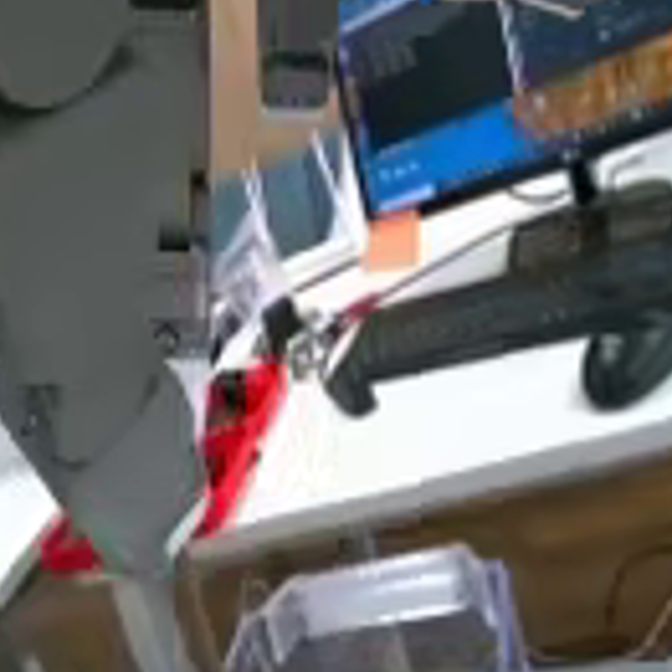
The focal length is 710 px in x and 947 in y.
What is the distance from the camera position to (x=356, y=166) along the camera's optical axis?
0.99 m

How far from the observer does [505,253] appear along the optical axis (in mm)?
979

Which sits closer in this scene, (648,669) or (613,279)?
(648,669)

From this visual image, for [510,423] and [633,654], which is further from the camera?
[633,654]

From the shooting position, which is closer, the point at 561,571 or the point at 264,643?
the point at 264,643

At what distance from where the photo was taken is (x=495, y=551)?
178.5 centimetres

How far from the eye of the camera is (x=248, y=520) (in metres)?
0.66

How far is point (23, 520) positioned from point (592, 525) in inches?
51.95

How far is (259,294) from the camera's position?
42.87 inches

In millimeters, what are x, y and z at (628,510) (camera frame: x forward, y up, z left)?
(1724, -298, -667)

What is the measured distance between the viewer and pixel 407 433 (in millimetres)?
683

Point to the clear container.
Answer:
[412,582]

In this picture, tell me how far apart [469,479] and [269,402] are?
284 millimetres

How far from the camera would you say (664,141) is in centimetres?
108.4

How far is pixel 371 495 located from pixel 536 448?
138 mm

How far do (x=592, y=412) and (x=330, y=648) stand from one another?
363mm

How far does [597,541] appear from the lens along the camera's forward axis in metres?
1.68

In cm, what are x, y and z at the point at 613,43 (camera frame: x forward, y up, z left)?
(83.6, 25.9, -32.3)
